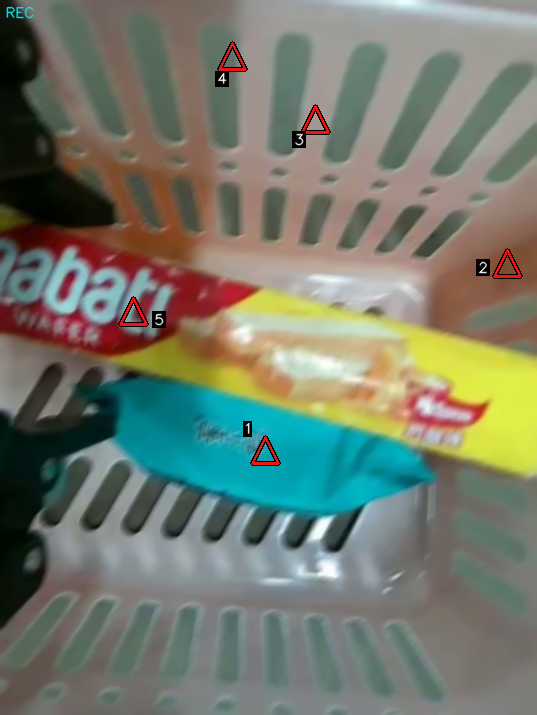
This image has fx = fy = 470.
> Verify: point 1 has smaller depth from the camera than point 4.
no
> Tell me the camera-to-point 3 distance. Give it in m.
0.121 meters
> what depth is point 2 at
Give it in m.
0.173 meters
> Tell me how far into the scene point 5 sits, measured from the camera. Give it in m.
0.115 meters
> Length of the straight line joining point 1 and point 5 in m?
0.076 meters
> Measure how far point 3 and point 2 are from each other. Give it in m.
0.097 meters
